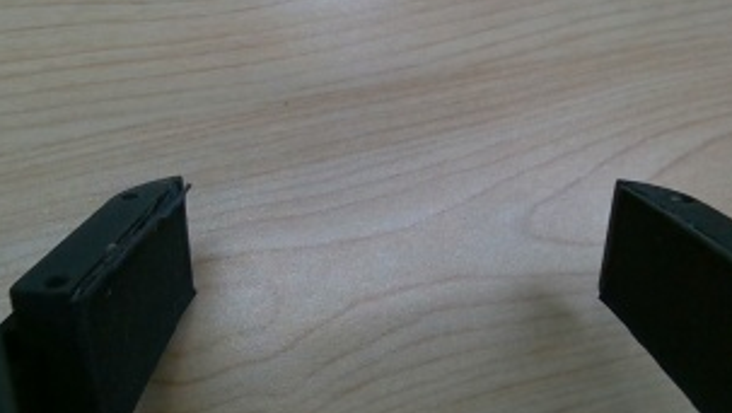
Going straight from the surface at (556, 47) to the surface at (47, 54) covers 5 in.
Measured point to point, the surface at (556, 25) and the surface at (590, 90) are 1 in apart.
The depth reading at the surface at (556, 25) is 6 in.
